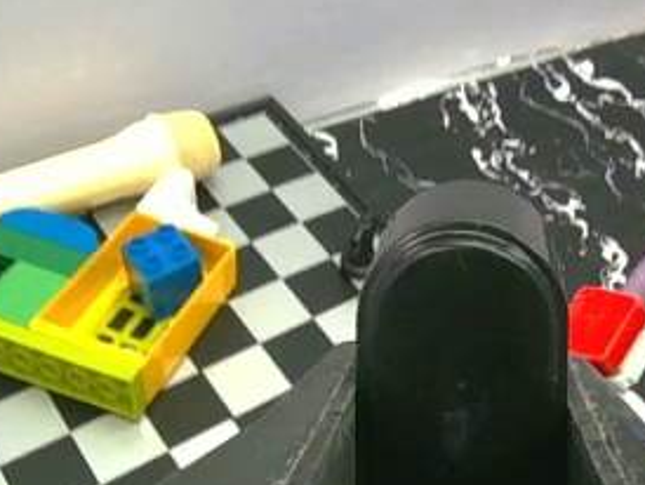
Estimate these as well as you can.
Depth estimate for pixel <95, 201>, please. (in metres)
Approximately 0.578 metres.
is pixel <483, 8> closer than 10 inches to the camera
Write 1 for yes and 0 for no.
0
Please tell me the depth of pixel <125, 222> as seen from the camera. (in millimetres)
Close to 545 millimetres.
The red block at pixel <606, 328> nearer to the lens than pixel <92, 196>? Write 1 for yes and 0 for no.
1
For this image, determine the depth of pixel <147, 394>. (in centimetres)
It's 49.2 centimetres away.
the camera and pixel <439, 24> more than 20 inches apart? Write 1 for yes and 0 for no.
1
